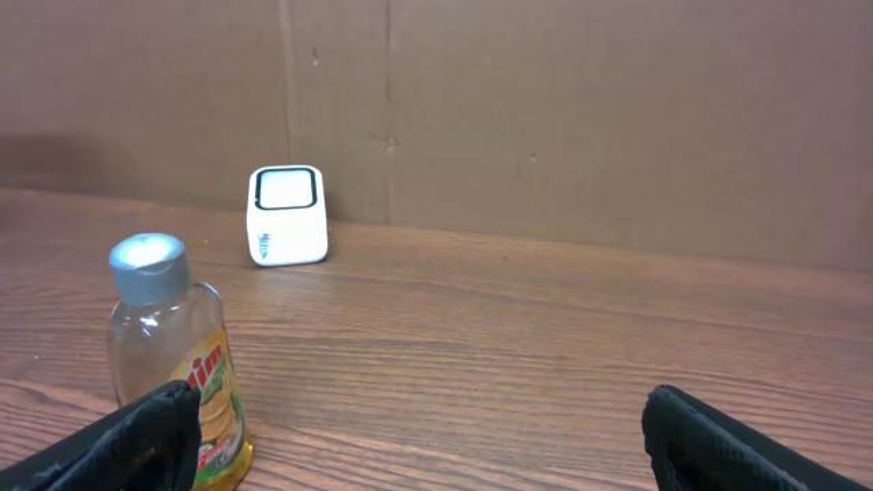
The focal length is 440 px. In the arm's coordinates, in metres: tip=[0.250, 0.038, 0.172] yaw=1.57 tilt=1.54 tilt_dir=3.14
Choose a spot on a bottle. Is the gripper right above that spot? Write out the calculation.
Bottle: pixel (168, 334)
Where the gripper would land: below the picture
Gap right in the picture ≈ -0.126 m
Gap up in the picture ≈ 0.102 m
Picture right, in the arm's axes = (cos(yaw), sin(yaw)) = (cos(1.57), sin(1.57)) = (0.001, 1.000)
Picture up, in the arm's axes = (-sin(yaw), cos(yaw)) = (-1.000, 0.001)
Move = gap right · picture right + gap up · picture up = -0.126 · (0.001, 1.000) + 0.102 · (-1.000, 0.001) = (-0.102, -0.126) m
New position = tip + move = (0.250, 0.038) + (-0.102, -0.126) = (0.148, -0.088) m
Length of the move = √((-0.102)² + (-0.126)²) = 0.162 m
Lined up (within 0.02 m)? 0.162 ≥ 0.02, so no
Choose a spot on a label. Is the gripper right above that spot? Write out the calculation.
Label: pixel (205, 368)
Where the gripper would land: below the picture
Gap right in the picture ≈ -0.116 m
Gap up in the picture ≈ 0.108 m
Picture right, in the arm's axes = (cos(yaw), sin(yaw)) = (cos(1.57), sin(1.57)) = (0.001, 1.000)
Picture up, in the arm's axes = (-sin(yaw), cos(yaw)) = (-1.000, 0.001)
Move = gap right · picture right + gap up · picture up = -0.116 · (0.001, 1.000) + 0.108 · (-1.000, 0.001) = (-0.108, -0.116) m
New position = tip + move = (0.250, 0.038) + (-0.108, -0.116) = (0.142, -0.078) m
Length of the move = √((-0.108)² + (-0.116)²) = 0.158 m
Lined up (within 0.02 m)? 0.158 ≥ 0.02, so no
